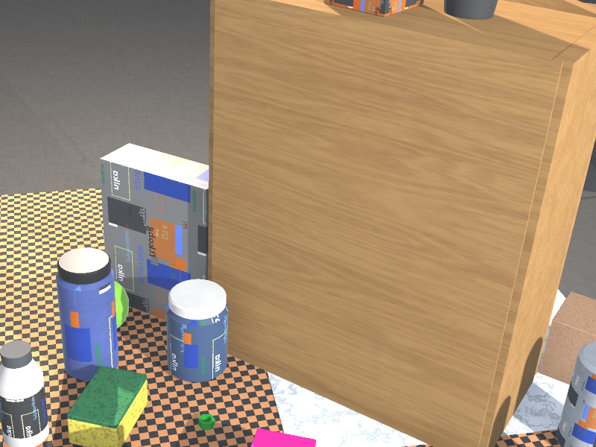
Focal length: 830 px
Compute the depth of pixel <302, 376> in camera coordinates. I need it in millimeters. Answer in a sentence. -> That's 975 mm.
Let me know the depth of the jar @ <87, 312>. I need it in millimeters. Tell me briefly. -> About 918 mm from the camera.
am i right that the bottle @ <21, 397> is further from camera than the box @ <154, 223> -> no
Where along the depth axis is pixel <51, 267>, counting from the camera in millimeters? Answer in a sentence. -> The camera is 1183 mm from pixel <51, 267>.
